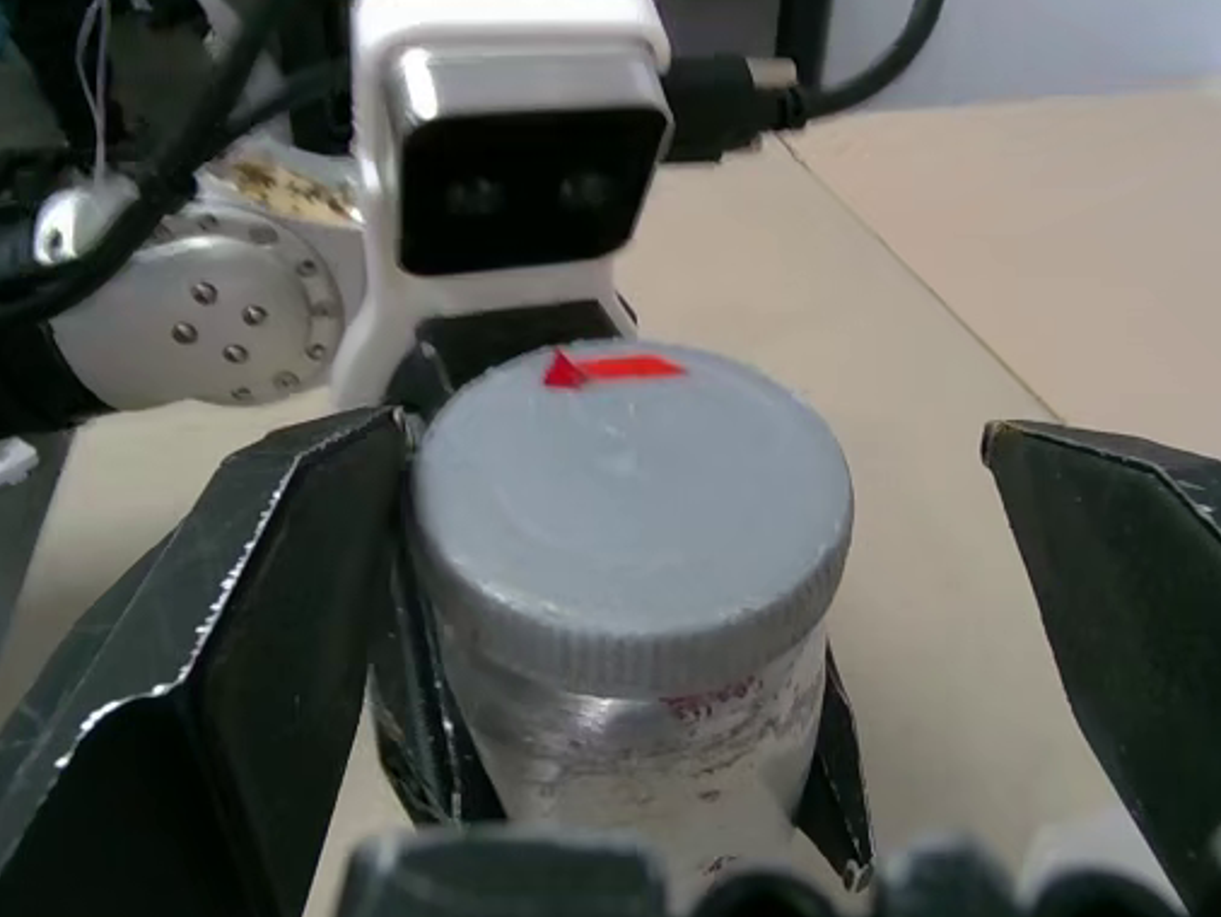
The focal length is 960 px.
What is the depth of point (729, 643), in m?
0.084
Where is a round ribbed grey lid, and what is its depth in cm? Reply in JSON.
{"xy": [640, 536], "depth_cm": 9.1}
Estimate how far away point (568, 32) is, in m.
0.139
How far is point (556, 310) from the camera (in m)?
0.174
